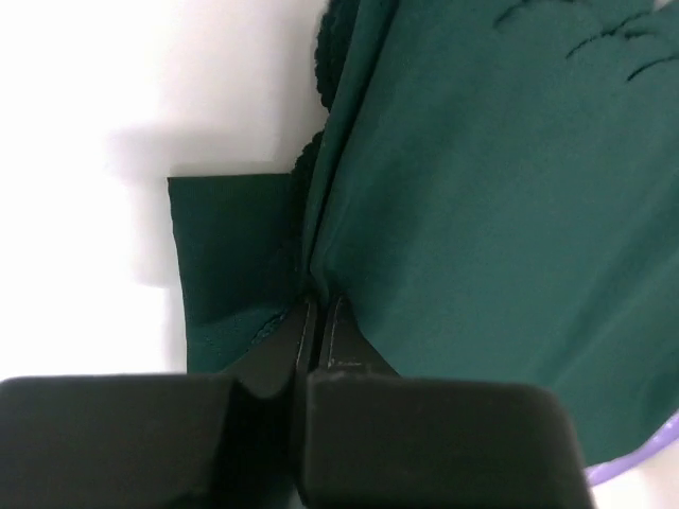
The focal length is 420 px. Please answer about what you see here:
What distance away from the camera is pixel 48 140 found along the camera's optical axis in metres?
0.09

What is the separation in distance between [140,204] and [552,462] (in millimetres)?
103

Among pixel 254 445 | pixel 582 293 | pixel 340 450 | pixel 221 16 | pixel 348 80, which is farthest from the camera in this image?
pixel 582 293

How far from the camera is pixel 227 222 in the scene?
11.9 cm

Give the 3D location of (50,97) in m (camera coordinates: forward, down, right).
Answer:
(0.083, -0.033, -0.058)

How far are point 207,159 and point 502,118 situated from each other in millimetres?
96

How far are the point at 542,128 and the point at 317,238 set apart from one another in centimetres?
9.0

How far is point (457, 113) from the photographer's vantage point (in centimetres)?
12.9

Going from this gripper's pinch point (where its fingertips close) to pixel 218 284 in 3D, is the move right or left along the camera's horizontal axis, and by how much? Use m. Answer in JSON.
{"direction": "left", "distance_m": 0.032}

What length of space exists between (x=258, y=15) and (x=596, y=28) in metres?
0.11

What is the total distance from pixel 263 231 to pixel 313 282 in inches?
0.96

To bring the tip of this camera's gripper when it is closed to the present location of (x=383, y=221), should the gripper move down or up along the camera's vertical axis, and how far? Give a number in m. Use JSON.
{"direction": "up", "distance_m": 0.029}

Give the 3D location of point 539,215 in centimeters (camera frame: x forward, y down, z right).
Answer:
(17.4, -1.8, 8.4)

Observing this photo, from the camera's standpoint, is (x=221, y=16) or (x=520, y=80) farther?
(x=520, y=80)

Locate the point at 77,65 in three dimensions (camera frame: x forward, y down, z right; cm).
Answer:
(8.2, -3.8, -5.2)

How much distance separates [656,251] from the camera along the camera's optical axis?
22.2 centimetres

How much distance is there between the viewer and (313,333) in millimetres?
107

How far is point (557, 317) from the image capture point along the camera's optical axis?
0.22 metres

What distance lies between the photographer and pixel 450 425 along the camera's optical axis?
0.03 meters

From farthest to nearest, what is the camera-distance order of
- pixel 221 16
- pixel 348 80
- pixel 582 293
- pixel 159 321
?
1. pixel 582 293
2. pixel 159 321
3. pixel 348 80
4. pixel 221 16

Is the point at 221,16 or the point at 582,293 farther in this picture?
the point at 582,293

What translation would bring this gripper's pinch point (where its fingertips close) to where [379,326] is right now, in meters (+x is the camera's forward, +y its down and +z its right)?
(0.018, 0.011, 0.022)

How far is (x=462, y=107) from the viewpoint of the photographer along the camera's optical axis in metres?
0.13

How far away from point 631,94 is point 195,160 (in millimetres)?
157

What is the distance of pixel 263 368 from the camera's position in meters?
0.08

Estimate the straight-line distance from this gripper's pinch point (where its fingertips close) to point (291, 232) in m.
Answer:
0.03

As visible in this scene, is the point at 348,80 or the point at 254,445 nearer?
the point at 254,445
